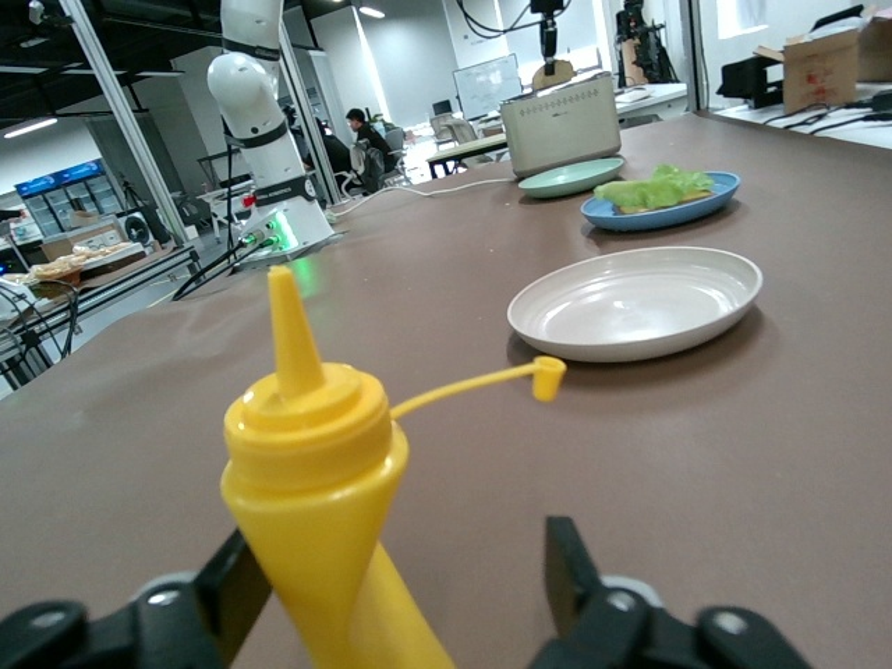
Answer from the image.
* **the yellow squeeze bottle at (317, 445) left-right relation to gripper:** Left.
